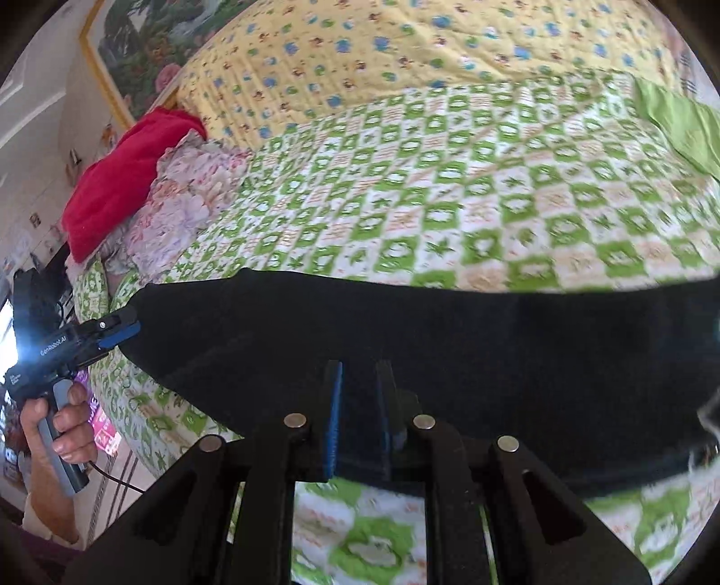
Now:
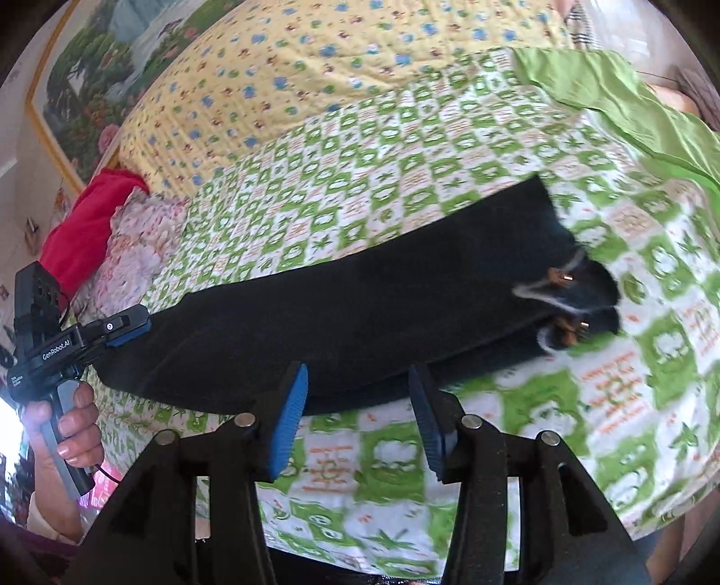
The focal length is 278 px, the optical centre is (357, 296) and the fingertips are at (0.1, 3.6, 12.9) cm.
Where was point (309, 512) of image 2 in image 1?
out of view
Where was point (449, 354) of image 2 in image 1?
[635, 470]
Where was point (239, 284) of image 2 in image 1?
[320, 280]
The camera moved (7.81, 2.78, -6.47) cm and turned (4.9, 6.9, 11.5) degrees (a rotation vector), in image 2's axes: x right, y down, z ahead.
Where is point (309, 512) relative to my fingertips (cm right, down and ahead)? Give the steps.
Same point in image 1: out of view, so can't triangulate
Depth by eye ≈ 11.9 cm
Right of the camera ≈ -2.7 cm
Down from the camera ≈ 12.1 cm
From the fingertips = (right, down, depth) − fingertips = (-2.7, 12.1, 11.9) − (0.1, 3.6, 12.9) = (-2.8, 8.5, -1.0) cm
Between the fingers? no
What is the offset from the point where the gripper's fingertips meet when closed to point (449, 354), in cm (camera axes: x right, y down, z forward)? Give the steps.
Same point in image 1: (635, 470)
Lens distortion: too large to triangulate
Depth by eye ≈ 13.8 cm
Right of the camera ≈ 4.9 cm
Down from the camera ≈ 3.1 cm
From the fingertips = (right, down, depth) − fingertips = (4.9, 3.1, 13.8) − (0.1, 3.6, 12.9) = (4.8, -0.5, 0.9) cm
Between the fingers? maybe
